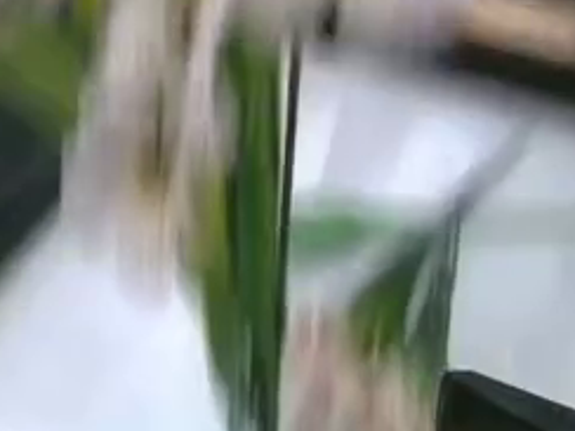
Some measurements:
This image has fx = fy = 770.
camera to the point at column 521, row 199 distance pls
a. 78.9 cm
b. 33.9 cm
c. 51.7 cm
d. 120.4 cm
c. 51.7 cm
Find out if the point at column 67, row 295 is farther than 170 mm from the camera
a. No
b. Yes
b. Yes
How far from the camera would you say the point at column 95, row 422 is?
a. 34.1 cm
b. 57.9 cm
a. 34.1 cm
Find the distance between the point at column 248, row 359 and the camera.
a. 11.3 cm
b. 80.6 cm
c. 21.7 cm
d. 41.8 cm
c. 21.7 cm
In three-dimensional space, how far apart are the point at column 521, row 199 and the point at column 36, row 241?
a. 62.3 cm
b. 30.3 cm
b. 30.3 cm
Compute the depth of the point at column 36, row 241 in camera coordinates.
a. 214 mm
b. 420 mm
b. 420 mm
